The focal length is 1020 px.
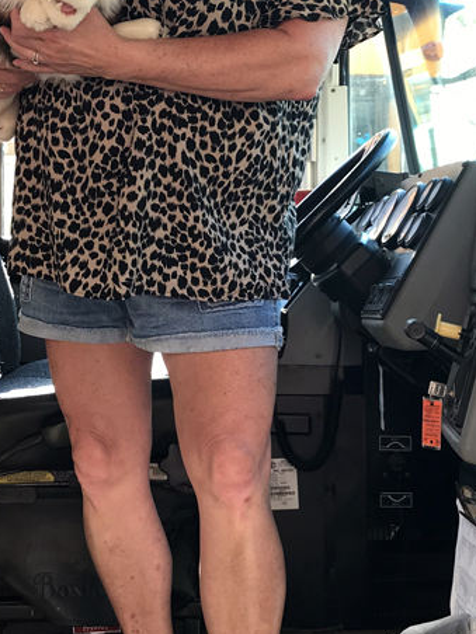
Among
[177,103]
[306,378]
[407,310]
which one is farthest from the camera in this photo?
[306,378]

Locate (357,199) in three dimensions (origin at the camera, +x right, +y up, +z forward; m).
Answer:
(0.32, 0.32, 2.73)

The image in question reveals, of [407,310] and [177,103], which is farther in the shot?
[407,310]

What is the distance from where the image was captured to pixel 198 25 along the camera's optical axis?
143 cm

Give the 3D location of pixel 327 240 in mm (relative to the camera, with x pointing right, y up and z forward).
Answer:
(171, 148, 1954)

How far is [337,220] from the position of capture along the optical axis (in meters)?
1.98

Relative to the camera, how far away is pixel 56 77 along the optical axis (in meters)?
1.49

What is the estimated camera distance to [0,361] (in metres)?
2.09

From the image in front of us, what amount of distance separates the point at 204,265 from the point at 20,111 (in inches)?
17.8

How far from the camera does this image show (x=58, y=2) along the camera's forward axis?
52.4 inches

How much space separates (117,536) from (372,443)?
76 centimetres

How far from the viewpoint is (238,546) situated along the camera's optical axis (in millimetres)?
1429

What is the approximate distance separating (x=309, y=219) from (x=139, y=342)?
64 cm

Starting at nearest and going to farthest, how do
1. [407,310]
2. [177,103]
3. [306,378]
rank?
[177,103]
[407,310]
[306,378]

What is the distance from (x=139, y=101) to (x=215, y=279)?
28cm

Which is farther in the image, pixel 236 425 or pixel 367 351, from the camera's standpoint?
pixel 367 351

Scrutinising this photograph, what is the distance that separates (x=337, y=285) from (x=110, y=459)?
2.09 ft

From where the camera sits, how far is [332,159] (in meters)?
3.79

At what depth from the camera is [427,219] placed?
181 centimetres

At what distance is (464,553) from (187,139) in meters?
0.74

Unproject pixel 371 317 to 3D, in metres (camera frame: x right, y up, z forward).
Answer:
(0.24, 0.00, 1.83)

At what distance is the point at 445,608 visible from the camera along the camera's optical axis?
7.23ft

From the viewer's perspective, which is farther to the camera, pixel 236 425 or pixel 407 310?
pixel 407 310
